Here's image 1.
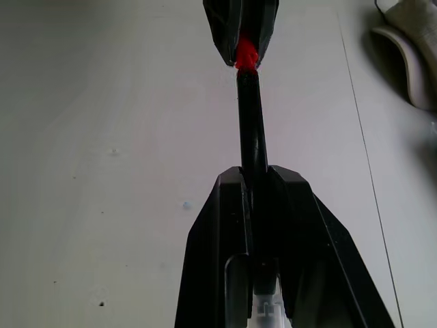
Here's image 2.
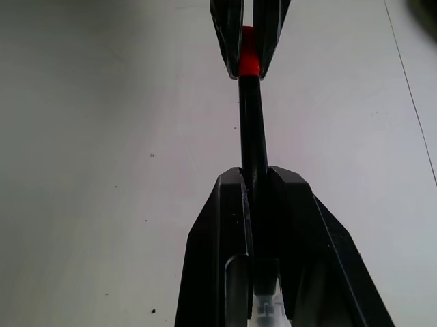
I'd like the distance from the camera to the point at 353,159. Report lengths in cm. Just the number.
22.3
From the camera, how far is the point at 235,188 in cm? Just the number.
7.4
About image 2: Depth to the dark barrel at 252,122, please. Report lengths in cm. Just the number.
9.8
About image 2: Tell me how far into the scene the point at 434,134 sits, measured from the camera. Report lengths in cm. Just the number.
26.2
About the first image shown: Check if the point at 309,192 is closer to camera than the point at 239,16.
Yes
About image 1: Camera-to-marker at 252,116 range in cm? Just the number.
9.6
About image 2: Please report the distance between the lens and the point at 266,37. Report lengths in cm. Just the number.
10.4
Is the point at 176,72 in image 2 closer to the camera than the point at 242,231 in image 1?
No
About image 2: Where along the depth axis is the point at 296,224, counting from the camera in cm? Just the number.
6.4
